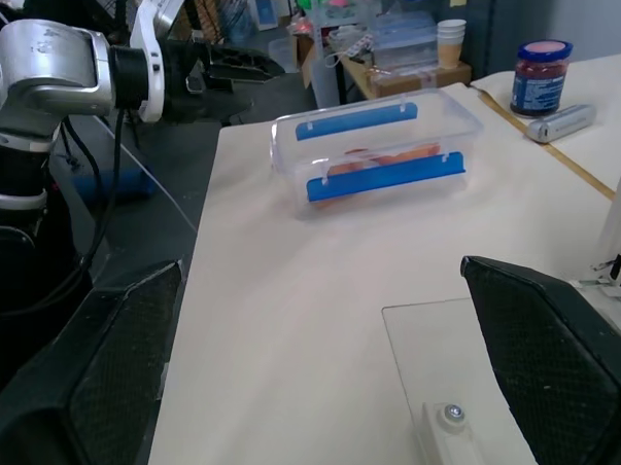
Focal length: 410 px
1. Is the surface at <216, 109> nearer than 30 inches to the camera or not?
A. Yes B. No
A
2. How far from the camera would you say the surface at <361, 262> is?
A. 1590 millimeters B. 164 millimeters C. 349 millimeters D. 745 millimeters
C
